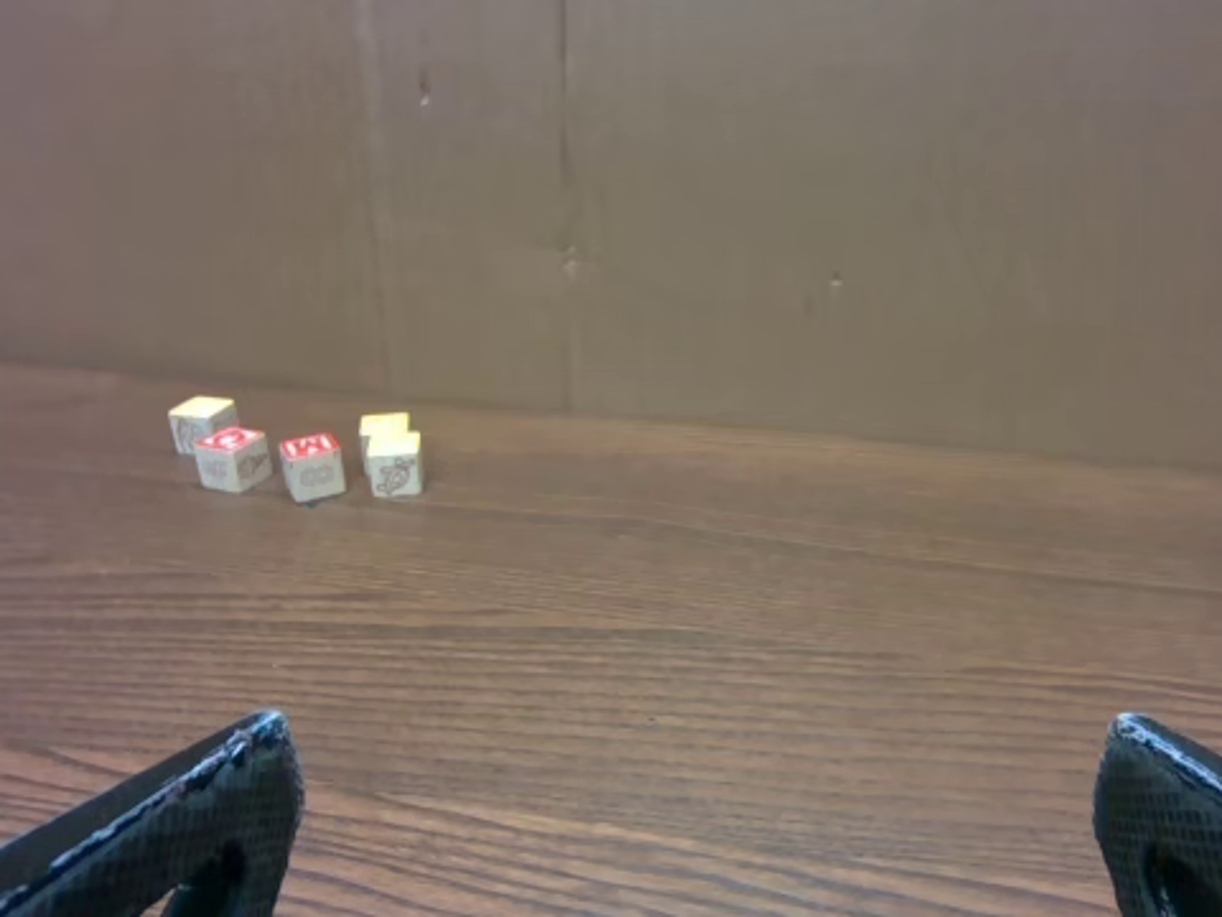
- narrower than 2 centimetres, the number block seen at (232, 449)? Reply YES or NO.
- NO
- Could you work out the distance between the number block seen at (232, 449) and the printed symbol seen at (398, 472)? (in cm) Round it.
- Just about 10 centimetres.
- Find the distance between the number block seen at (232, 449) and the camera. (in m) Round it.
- Roughly 0.50 metres.
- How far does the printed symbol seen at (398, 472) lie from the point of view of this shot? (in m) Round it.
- Looks like 0.51 metres.
